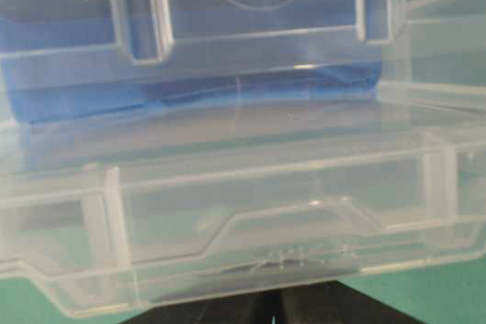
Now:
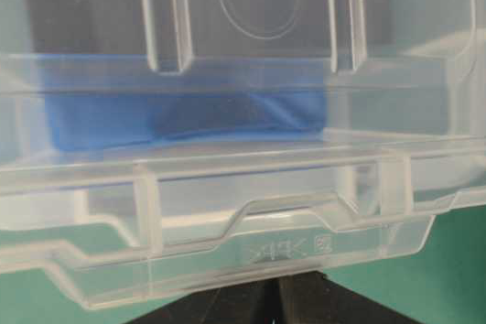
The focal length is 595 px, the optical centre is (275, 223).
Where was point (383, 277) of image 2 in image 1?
[445, 265]
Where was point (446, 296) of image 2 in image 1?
out of view
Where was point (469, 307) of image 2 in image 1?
out of view
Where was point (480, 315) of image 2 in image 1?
out of view
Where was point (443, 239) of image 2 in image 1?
out of view
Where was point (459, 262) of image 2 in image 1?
out of view
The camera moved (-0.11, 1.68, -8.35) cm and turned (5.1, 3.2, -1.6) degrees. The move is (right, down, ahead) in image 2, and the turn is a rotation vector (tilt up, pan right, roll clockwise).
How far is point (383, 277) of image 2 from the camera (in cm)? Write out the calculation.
Same point in image 1: (445, 265)
Lens distortion: small
Corrected for the turn = (445, 265) rotated by (-5.1, -3.2, 1.6) degrees = (409, 322)
Parallax in y = 322 − 277 = 45 px
Pixels from centre = 322 − 223 = 99 px
Depth = (focal length × move down − pixels from centre × move ahead) ÷ parallax = (595 × 1.68 − 99 × (-8.35)) ÷ 45 = (999.6 − (-826.65)) ÷ 45 = 1826.25 ÷ 45 = 40.6 cm
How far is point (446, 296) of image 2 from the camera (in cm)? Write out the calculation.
Same point in image 1: out of view, so can't triangulate
Depth ≈ 42.1 cm
